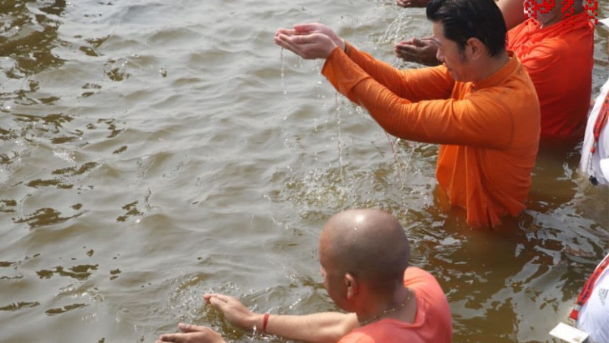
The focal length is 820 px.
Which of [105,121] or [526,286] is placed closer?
[526,286]

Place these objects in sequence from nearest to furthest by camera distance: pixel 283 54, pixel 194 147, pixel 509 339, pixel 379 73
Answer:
pixel 509 339
pixel 379 73
pixel 194 147
pixel 283 54

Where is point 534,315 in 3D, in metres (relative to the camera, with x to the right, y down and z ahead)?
(1.21, 0.76, 4.32)

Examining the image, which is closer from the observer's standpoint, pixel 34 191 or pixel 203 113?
pixel 34 191

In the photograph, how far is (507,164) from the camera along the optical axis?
14.9 ft

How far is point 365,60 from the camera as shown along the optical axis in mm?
4820

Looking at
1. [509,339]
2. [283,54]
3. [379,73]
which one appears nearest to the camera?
[509,339]

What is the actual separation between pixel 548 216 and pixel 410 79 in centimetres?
123

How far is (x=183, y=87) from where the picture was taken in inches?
276

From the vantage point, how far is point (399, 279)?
3.02 metres

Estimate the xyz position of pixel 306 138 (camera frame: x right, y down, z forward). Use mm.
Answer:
(17, -248, 6266)

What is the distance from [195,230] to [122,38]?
129 inches

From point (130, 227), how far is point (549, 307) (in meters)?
2.54

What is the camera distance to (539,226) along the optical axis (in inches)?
196

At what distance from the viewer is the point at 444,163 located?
4859 millimetres

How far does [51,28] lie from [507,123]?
17.0 feet

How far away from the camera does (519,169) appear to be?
4.58 meters

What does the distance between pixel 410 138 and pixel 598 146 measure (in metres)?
1.27

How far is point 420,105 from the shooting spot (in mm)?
4336

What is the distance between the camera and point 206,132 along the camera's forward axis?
20.8 feet

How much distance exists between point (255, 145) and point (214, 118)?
1.79ft

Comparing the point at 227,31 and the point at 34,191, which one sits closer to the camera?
the point at 34,191

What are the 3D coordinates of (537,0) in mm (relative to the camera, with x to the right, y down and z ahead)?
(1578, -1157, 5566)
